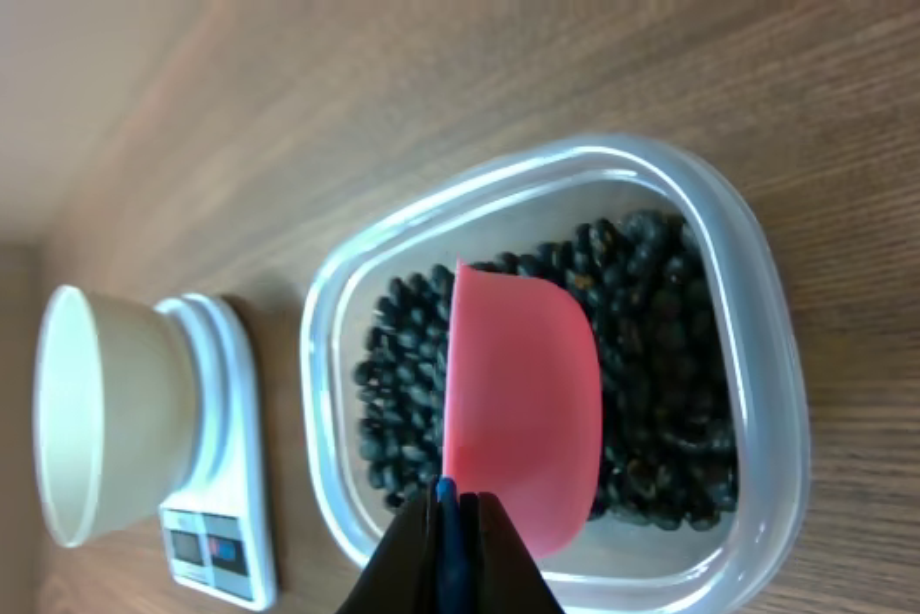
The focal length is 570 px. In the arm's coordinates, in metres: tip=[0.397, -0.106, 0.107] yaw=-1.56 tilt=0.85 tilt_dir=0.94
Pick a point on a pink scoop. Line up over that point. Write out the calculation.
Pink scoop: pixel (511, 402)
Spot straight below the gripper: (560, 482)
Error right in the picture: about -0.009 m
Error up in the picture: about 0.016 m
Picture right, in the arm's axes = (cos(yaw), sin(yaw)) = (cos(-1.56), sin(-1.56)) = (0.011, -1.000)
Picture up, in the arm's axes = (-sin(yaw), cos(yaw)) = (1.000, 0.011)
Move = error right * picture right + error up * picture up = -0.009 * (0.011, -1.000) + 0.016 * (1.000, 0.011) = (0.016, 0.009) m
Goal = tip + move = (0.397, -0.106) + (0.016, 0.009) = (0.413, -0.097) m
Distance to move = sqrt(0.016^2 + 0.009^2) = 0.018 m
Lined up to begin with (within 0.02 m)? 0.018 < 0.02, so yes
